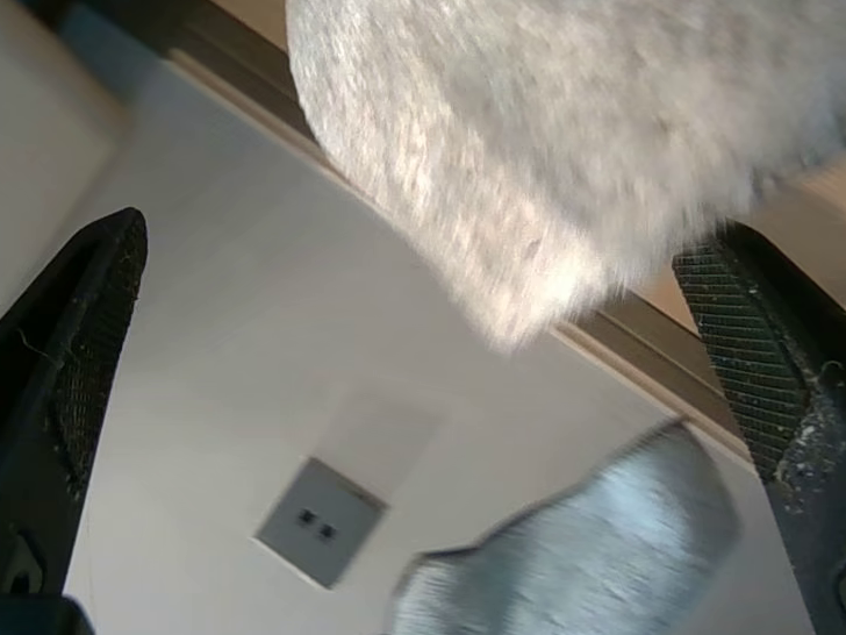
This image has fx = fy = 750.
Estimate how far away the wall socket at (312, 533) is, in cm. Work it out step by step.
True size: about 9.3 cm
Edge pixels: (292, 564), (349, 480)
Size in pixels = sqrt((349 - 292)^2 + (564 - 480)^2) = 102 px
Distance = focal length * true size / size in pixels = 750 * 9.3 / 102 = 68.4 cm
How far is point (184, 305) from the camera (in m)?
0.715
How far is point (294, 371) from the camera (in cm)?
71.0
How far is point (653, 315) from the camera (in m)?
0.697
